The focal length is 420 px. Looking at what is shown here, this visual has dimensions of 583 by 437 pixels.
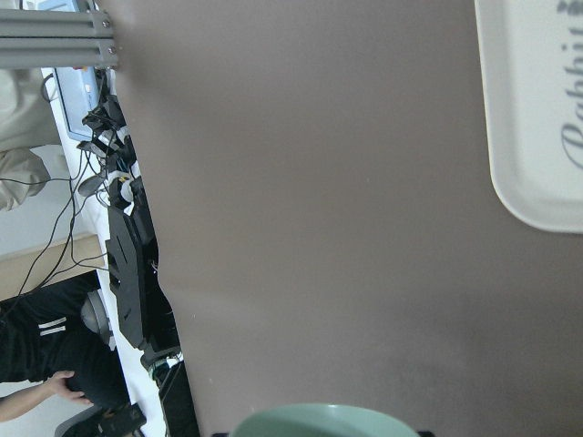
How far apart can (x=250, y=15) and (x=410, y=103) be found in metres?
0.179

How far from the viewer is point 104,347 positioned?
1528 millimetres

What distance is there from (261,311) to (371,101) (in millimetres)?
283

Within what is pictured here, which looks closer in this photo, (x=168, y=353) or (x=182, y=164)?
(x=182, y=164)

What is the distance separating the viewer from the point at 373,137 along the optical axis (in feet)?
1.060

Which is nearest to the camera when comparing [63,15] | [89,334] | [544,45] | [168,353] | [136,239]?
[544,45]

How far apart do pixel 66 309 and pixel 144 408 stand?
0.529m

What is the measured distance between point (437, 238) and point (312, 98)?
5.99 inches

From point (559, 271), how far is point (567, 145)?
0.076 meters

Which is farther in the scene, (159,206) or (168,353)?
(168,353)

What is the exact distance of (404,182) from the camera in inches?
12.39

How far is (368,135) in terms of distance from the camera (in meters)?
0.326

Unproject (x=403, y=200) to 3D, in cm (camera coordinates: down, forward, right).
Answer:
(-1.5, 32.0, 8.4)

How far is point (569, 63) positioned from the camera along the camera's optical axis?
223mm

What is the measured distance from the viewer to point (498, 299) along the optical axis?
28.8 cm

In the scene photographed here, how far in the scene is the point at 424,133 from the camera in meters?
0.293

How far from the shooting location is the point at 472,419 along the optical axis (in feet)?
1.074

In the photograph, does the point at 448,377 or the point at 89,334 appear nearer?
the point at 448,377

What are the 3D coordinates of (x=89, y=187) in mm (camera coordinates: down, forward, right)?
(-75, 940, -449)

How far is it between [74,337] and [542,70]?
1665 millimetres

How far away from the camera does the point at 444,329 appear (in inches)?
12.77

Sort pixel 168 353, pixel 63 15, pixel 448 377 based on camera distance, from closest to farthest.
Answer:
pixel 448 377 → pixel 63 15 → pixel 168 353

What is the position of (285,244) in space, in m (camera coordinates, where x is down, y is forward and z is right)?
(0.024, 0.434, -0.007)
